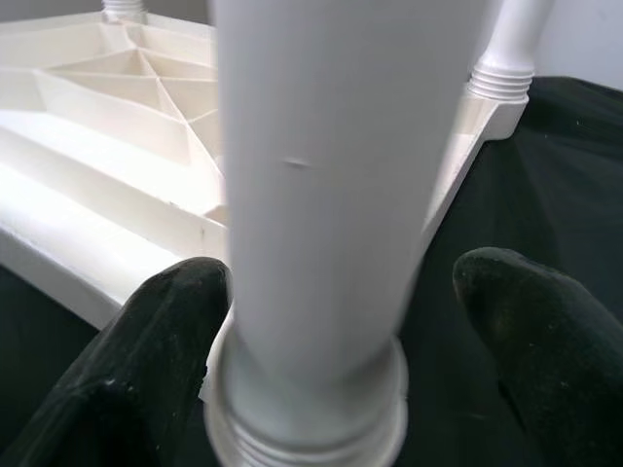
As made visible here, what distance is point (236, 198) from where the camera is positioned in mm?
62

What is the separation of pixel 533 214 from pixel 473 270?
0.165 meters

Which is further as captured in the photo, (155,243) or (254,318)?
(155,243)

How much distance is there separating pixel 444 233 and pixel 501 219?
4.0 centimetres

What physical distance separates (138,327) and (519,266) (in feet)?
0.246

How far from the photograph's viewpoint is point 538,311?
2.75 inches

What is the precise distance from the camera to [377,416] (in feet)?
0.279

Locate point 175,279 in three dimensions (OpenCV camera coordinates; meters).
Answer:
(-0.026, 0.010, 0.078)

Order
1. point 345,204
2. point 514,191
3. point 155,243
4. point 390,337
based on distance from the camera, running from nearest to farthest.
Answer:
point 345,204
point 390,337
point 155,243
point 514,191

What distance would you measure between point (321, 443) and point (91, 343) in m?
0.049

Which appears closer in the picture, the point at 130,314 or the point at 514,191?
the point at 130,314

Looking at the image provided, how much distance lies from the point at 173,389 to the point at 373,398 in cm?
4.0

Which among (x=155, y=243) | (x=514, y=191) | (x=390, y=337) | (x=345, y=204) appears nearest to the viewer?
(x=345, y=204)

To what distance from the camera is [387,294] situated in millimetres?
69

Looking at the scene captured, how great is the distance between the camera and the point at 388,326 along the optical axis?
75 mm

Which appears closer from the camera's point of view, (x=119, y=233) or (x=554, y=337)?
(x=554, y=337)

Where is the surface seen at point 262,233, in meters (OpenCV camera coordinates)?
(-0.007, 0.001, 0.062)

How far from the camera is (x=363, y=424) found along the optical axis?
0.083 m

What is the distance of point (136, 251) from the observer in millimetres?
162

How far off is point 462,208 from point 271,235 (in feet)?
0.634

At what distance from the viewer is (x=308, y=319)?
0.067 meters

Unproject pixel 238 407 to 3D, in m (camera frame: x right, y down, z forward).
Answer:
(-0.016, 0.039, 0.086)

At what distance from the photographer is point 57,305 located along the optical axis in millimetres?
147
